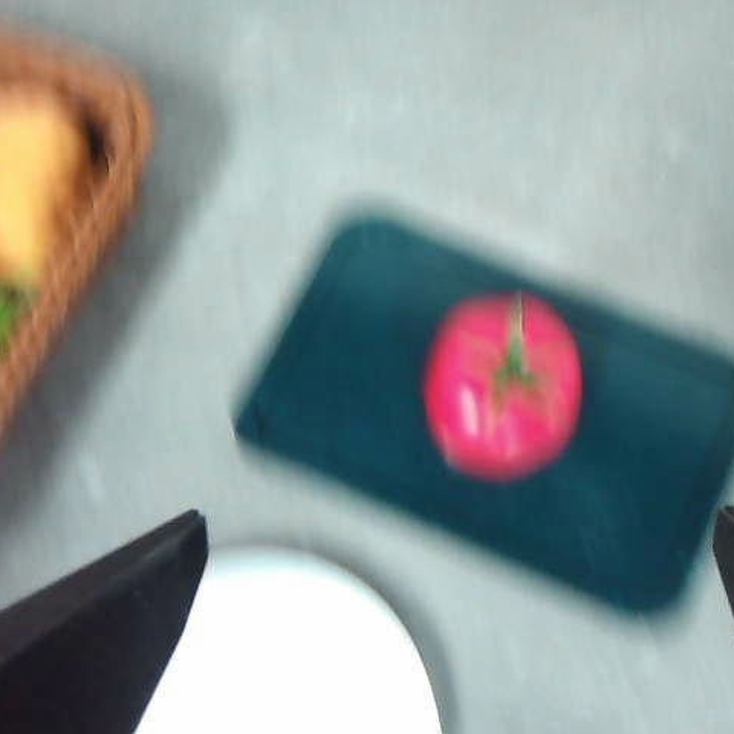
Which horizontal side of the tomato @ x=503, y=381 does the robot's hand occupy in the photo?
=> left
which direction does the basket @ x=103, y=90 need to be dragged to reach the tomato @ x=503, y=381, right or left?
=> right
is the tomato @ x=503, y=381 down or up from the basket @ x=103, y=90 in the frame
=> down
